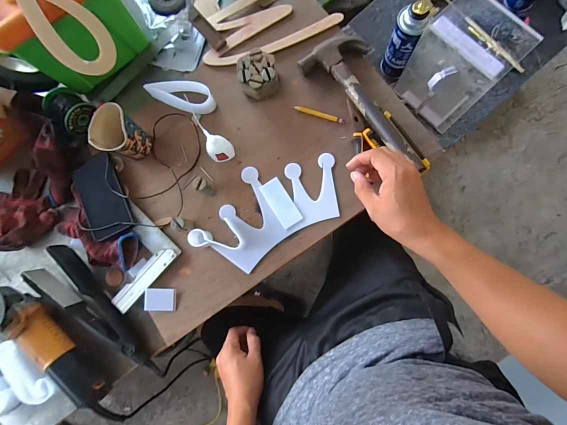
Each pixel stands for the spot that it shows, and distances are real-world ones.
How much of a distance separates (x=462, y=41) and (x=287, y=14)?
32.5 cm

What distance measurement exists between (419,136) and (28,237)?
0.773 meters

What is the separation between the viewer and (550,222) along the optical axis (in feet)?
4.003

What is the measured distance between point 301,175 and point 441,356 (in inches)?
13.89

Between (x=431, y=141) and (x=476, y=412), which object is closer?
(x=476, y=412)

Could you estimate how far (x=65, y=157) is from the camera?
614 mm

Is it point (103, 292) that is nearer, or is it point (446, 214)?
point (103, 292)

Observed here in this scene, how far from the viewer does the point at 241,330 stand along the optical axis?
56.5cm

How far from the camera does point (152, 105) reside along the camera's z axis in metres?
0.647

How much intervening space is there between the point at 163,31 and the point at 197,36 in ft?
0.223

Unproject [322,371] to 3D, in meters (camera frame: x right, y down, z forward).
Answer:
(0.058, 0.234, 0.454)

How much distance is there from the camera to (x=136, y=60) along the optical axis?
0.628 metres

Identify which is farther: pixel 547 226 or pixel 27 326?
pixel 547 226

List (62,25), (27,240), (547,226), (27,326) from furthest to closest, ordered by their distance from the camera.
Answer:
(547,226) > (27,240) > (27,326) > (62,25)

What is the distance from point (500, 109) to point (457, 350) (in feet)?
4.145

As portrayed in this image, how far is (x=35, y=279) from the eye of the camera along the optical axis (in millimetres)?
548

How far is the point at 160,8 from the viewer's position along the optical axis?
0.648 metres

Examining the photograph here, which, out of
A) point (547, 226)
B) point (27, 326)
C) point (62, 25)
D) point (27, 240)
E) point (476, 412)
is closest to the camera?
point (476, 412)

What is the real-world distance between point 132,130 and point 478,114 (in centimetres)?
76.3

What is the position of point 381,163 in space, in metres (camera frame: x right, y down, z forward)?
(0.125, -0.062, 0.390)

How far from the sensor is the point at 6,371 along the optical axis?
1.789 ft

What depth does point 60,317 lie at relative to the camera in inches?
22.91

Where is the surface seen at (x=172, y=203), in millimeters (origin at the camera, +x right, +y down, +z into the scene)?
(-212, -18, 585)
